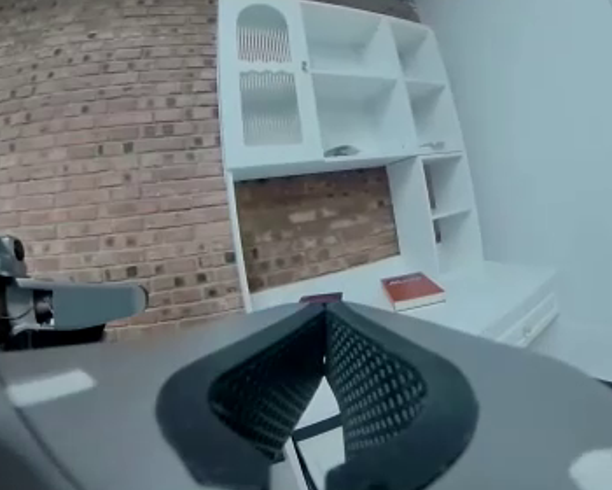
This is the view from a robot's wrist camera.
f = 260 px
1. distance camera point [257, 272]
108.5 cm
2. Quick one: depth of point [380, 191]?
122.1 cm
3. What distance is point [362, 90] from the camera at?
94.3 cm
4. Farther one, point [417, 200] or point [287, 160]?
Point [417, 200]
